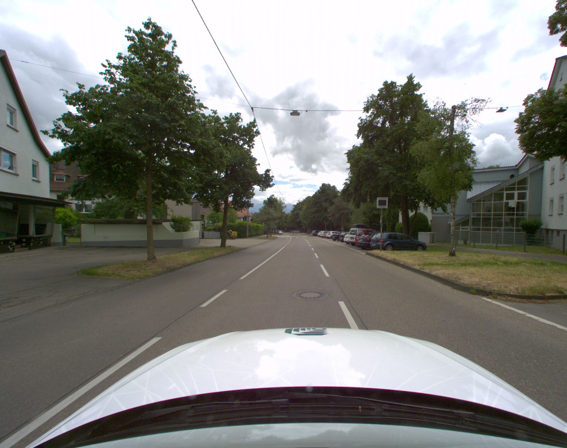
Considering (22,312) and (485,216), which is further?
(485,216)

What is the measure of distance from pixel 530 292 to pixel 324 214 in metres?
64.0

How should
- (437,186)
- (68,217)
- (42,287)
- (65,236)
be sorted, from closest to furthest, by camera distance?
(42,287) → (437,186) → (65,236) → (68,217)

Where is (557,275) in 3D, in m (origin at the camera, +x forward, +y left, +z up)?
(6.82, -7.93, -1.47)

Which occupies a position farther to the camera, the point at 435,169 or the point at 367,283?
the point at 435,169

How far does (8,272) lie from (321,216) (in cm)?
6419

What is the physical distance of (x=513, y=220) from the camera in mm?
24514

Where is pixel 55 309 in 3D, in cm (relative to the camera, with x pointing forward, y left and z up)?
(569, 472, -176)

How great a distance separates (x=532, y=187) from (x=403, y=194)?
1328cm

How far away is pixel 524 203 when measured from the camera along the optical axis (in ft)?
78.1

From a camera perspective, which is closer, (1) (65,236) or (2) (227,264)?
(2) (227,264)

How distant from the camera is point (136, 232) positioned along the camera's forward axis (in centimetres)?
2101

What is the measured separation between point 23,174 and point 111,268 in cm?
1450

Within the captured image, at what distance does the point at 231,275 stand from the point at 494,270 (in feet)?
27.6

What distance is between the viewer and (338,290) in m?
6.31

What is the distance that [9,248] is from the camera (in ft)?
48.1

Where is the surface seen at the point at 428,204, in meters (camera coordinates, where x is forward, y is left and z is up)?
(26.05, -15.33, 2.05)

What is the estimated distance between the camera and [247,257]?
14.9m

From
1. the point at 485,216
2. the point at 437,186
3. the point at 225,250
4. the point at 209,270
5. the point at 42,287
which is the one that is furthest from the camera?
the point at 485,216

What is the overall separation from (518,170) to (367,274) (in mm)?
33246

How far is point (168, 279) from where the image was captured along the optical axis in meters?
8.68

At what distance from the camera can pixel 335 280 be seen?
24.9 ft

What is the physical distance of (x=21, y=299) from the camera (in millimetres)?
6130
